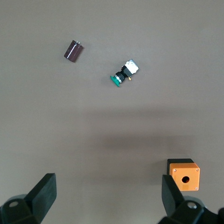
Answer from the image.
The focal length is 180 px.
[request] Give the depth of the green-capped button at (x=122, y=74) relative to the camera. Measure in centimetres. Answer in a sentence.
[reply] Looking through the camera, the green-capped button at (x=122, y=74) is about 49.4cm away.
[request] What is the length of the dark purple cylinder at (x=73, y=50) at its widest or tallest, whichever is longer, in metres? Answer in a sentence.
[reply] The estimate for the length of the dark purple cylinder at (x=73, y=50) is 0.052m.
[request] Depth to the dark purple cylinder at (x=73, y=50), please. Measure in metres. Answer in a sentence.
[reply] From the viewpoint of this photo, the dark purple cylinder at (x=73, y=50) is 0.481m away.
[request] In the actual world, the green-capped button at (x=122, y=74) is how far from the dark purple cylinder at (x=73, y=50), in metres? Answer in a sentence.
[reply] In the real scene, the green-capped button at (x=122, y=74) and the dark purple cylinder at (x=73, y=50) are separated by 0.145m, point to point.
